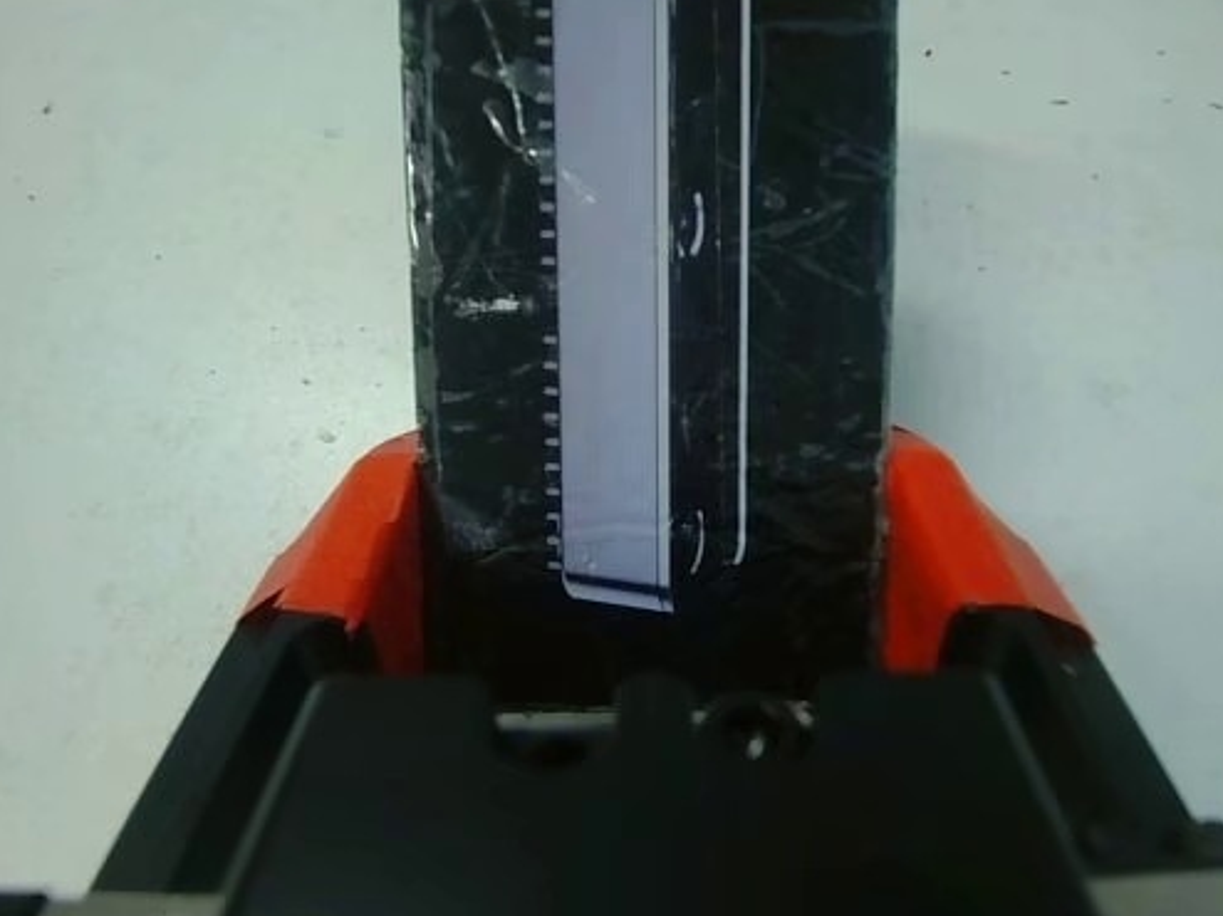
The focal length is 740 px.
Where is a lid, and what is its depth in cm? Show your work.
Location: (654, 186)
Edge pixels: (414, 283), (890, 283)
Apparent span = 890 - 414 = 476 px
Physical span ~ 6.1 cm
Distance from the camera = focal length * physical span / apparent span = 740 * 6.1 / 476 = 9.5 cm
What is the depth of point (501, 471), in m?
0.099
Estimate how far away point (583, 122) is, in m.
0.092
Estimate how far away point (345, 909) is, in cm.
4.6
